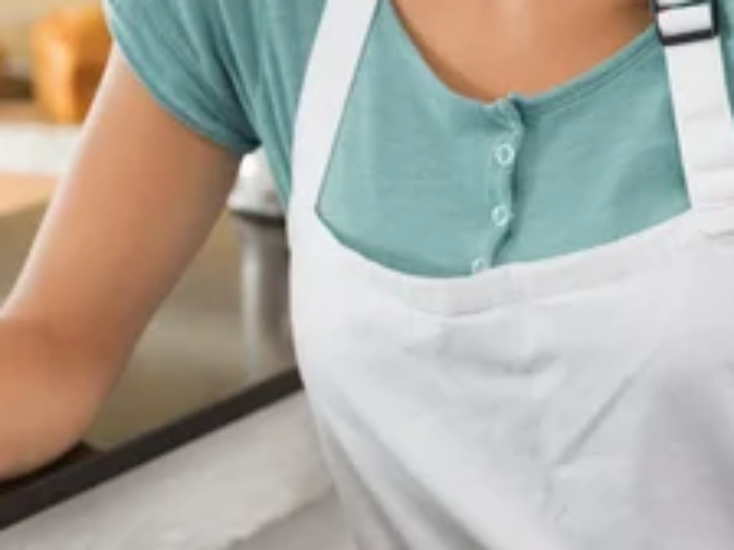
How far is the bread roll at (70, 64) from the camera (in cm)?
301.4
